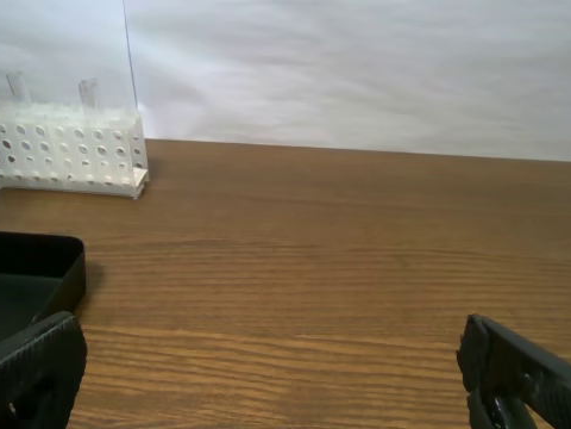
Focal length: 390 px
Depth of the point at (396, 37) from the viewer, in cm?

55.1 centimeters.

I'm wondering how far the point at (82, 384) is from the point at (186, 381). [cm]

7.1 centimeters.

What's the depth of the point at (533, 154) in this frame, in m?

0.653 meters.

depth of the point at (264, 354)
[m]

0.294 meters.

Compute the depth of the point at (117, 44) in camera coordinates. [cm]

54.8 centimeters.

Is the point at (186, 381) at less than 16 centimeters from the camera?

No.

